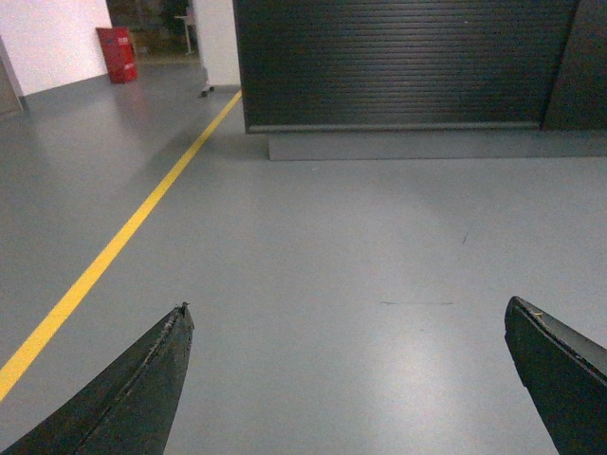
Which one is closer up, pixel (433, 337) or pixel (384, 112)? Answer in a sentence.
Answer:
Of pixel (433, 337) and pixel (384, 112), the camera is closer to pixel (433, 337).
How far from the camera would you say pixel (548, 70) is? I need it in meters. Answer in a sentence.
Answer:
The range from the camera to pixel (548, 70) is 1.56 metres.
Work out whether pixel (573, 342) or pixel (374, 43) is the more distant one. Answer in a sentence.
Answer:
Of pixel (573, 342) and pixel (374, 43), the camera is farther from pixel (374, 43).
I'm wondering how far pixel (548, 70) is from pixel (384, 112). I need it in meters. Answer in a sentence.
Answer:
The Euclidean distance from pixel (384, 112) to pixel (548, 70) measures 0.68 metres.
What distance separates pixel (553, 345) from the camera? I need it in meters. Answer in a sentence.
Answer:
The distance between the lens and pixel (553, 345) is 0.08 metres.
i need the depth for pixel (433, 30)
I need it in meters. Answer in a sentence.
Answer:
Relative to the camera, pixel (433, 30) sits at a depth of 1.51 metres.
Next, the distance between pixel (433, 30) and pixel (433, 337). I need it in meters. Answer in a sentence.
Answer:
Between pixel (433, 30) and pixel (433, 337), the distance is 1.26 metres.
